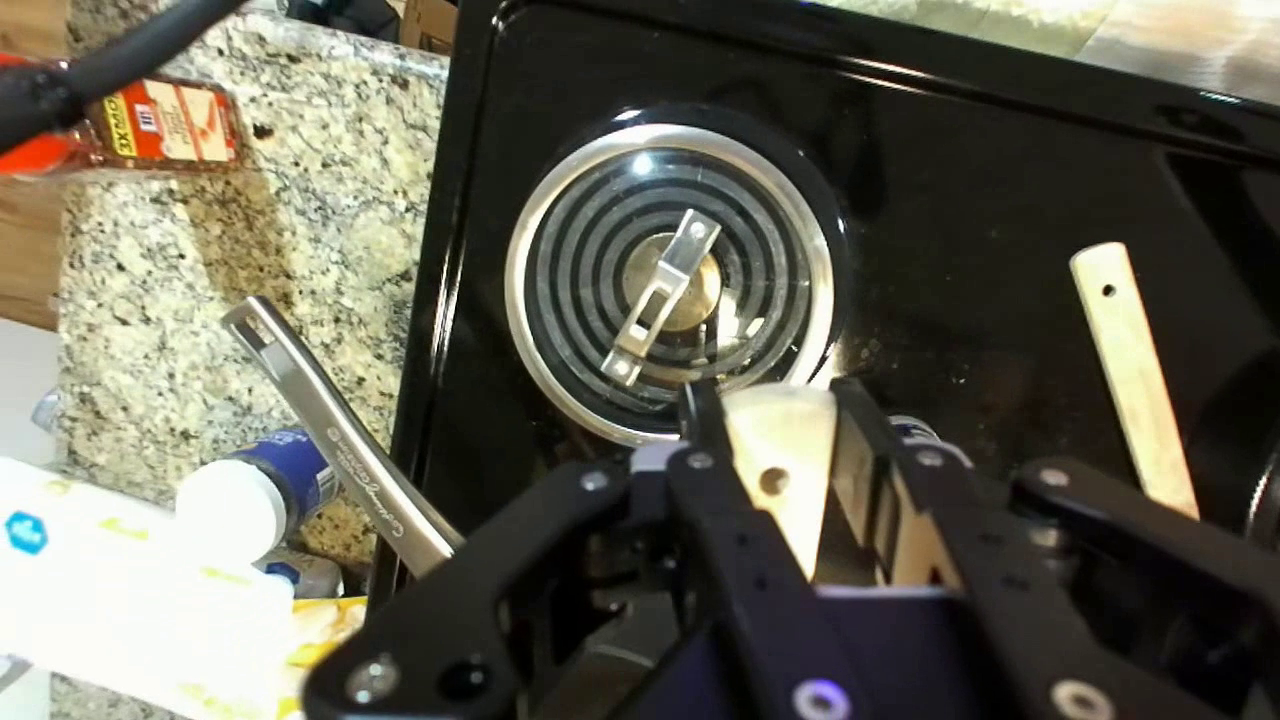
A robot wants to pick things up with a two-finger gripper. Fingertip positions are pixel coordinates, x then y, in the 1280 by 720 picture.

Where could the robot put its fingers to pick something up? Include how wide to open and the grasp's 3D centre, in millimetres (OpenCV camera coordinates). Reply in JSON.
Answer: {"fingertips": [[624, 284], [688, 321]], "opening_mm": 38, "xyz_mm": [7, -31, 384]}

